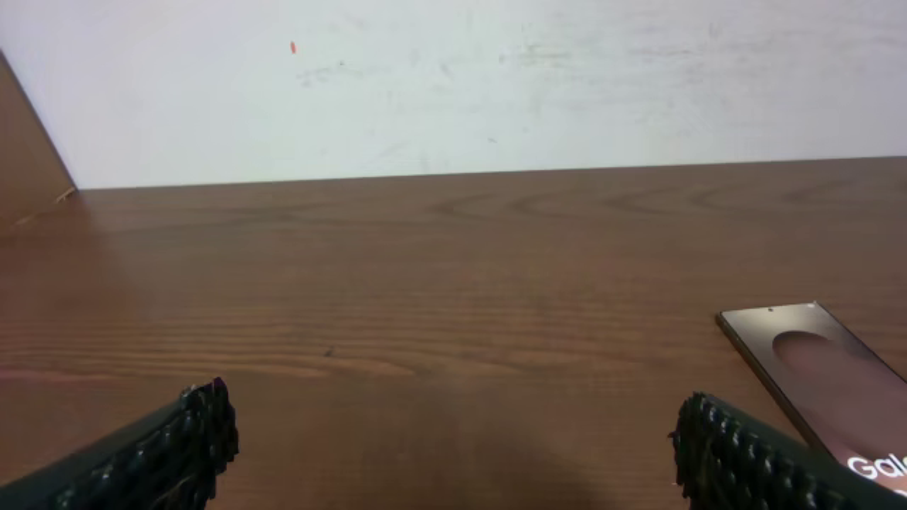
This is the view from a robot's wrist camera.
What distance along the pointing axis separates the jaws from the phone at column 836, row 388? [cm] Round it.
14
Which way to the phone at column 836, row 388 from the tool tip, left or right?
right
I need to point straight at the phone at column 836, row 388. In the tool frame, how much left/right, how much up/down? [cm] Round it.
right 23, down 12
